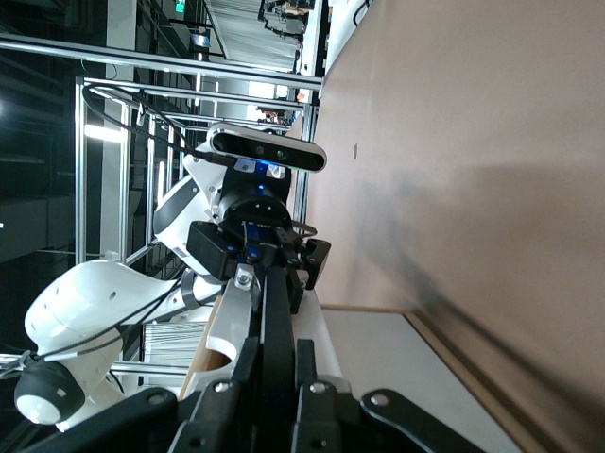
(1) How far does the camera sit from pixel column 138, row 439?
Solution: 3.9 inches
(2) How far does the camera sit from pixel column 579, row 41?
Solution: 8.0 inches
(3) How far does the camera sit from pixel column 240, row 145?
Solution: 11.7 inches
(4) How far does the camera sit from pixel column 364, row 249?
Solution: 23.1 inches
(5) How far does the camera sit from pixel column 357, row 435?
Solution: 4.2 inches
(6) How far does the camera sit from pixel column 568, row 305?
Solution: 7.6 inches
